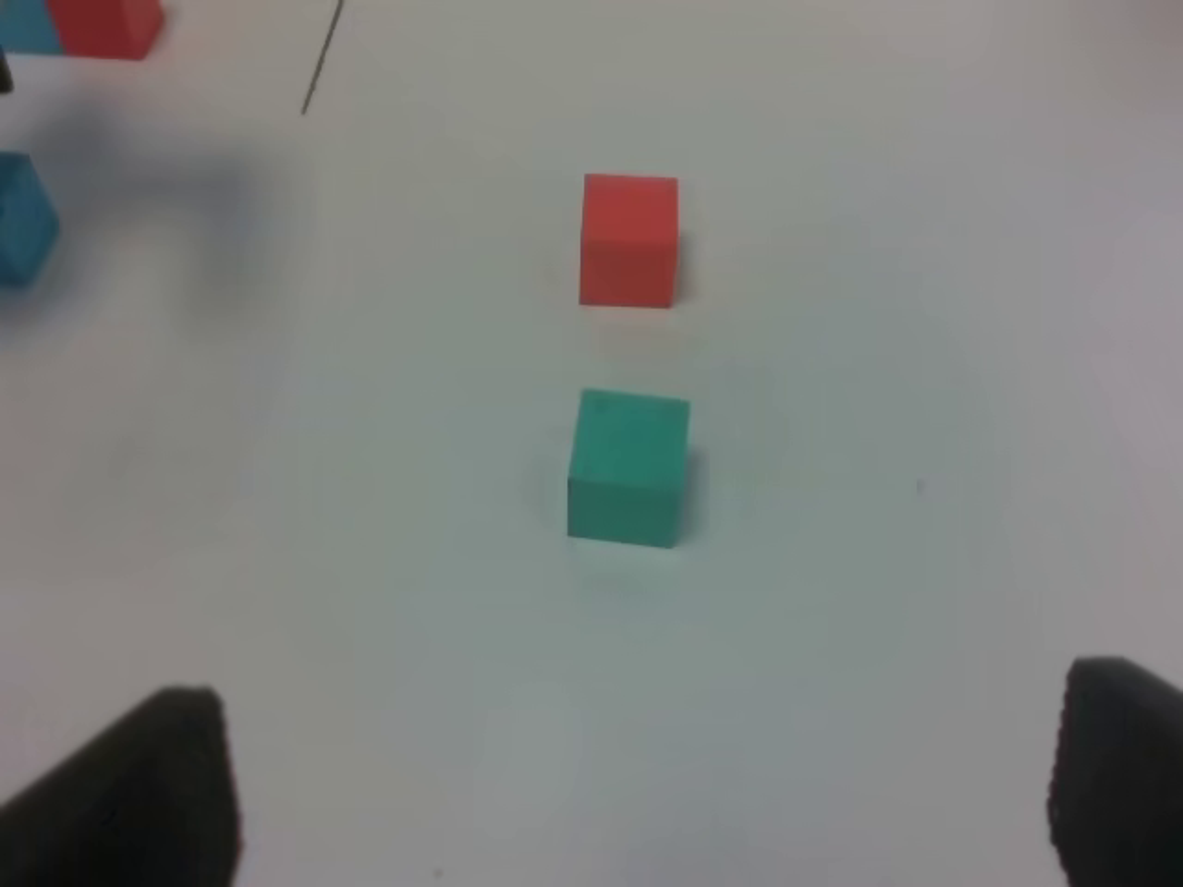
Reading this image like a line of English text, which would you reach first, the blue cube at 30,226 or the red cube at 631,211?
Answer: the blue cube
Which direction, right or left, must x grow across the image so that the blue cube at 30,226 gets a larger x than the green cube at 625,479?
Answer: left
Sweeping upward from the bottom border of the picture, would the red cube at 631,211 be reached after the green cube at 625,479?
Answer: yes
